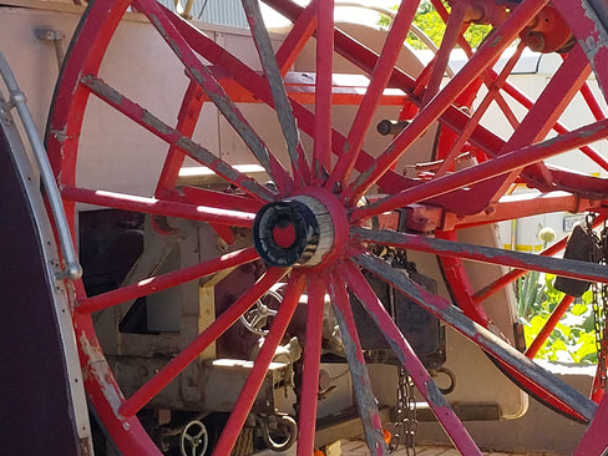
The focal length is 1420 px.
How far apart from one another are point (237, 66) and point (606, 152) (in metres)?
9.70

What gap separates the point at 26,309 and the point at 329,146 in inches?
36.1

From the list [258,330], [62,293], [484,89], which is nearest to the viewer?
[62,293]

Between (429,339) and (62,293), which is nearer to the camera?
(62,293)

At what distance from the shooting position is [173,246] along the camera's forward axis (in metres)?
4.36

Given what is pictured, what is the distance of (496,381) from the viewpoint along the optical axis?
5.41 meters

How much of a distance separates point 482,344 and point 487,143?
1.56 m

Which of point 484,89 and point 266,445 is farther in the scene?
point 484,89

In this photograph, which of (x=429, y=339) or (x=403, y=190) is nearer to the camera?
(x=403, y=190)

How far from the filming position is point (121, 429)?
3.94 meters

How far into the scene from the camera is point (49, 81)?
4.55 metres

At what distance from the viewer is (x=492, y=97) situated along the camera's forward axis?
5065mm

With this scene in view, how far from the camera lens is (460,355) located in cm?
544

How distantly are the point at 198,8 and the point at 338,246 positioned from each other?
3.63m

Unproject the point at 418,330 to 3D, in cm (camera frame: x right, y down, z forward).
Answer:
(39, 36, 490)

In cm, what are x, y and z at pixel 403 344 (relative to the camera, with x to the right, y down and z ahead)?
(27, 32, 392)

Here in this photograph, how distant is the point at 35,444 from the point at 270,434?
3.72ft

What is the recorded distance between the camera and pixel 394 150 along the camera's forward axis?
3.78m

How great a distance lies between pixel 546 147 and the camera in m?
3.61

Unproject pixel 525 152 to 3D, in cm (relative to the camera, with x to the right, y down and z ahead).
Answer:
(57, -19, 365)

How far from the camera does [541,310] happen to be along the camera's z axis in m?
8.77

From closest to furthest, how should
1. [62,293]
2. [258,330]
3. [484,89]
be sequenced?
[62,293] → [258,330] → [484,89]

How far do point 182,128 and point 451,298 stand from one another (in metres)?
1.35
